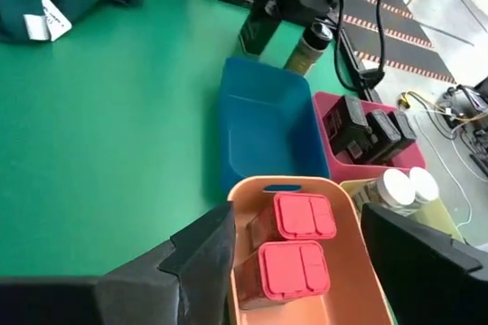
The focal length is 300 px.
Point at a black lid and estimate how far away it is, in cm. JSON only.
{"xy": [318, 35], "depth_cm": 45.2}
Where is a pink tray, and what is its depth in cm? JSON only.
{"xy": [344, 171], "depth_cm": 38.5}
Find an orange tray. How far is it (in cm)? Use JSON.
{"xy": [352, 305], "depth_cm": 31.5}
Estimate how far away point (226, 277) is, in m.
0.09
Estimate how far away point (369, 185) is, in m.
0.35
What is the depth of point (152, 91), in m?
0.39
